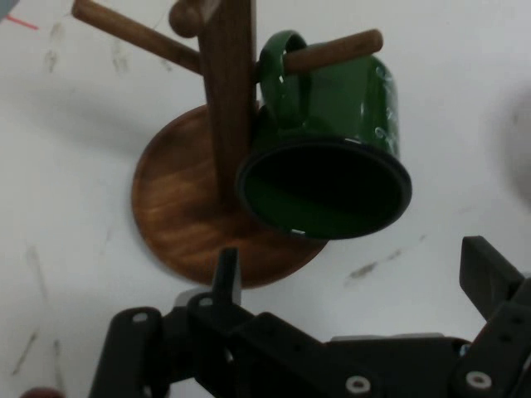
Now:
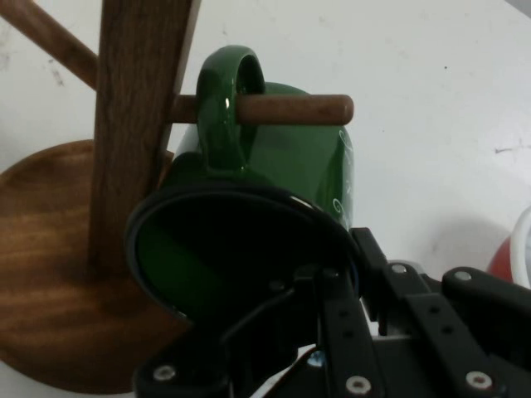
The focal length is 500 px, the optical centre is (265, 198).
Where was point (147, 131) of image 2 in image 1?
[241, 95]
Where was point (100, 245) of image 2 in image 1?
[226, 184]
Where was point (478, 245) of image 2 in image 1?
out of view
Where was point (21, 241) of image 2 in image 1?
[171, 194]
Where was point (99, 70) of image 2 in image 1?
[202, 63]
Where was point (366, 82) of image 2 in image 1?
out of view
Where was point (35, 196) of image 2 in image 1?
[171, 160]
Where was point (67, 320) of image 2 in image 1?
[217, 242]
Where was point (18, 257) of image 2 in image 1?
[172, 205]
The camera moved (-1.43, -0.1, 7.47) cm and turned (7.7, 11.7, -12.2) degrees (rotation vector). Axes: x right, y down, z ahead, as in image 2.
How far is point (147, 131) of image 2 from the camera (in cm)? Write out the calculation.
Match in image 1: (241, 95)
Lens distortion: small
With the camera's turn undone = (241, 95) rotated by (-7.7, -11.7, 12.2) degrees = (154, 148)
Disparity in y = 148 − 131 = 17 px
Pixels from centre = 148 − 198 = -50 px
Depth = (focal length × move down − pixels from centre × move ahead) ÷ disparity = (500 × (-0.1) − (-50) × 7.47) ÷ 17 = (-50 − (-373.5)) ÷ 17 = 323.5 ÷ 17 = 19.0 cm
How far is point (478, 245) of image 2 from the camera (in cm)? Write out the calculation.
Match in image 1: out of view, so can't triangulate
Depth ≈ 38.9 cm
